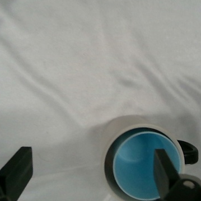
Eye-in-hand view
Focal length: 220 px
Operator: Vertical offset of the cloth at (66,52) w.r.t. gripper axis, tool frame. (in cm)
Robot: 8.4 up
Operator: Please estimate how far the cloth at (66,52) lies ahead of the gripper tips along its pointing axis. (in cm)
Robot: 16.3
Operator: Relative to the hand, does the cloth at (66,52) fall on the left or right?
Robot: left
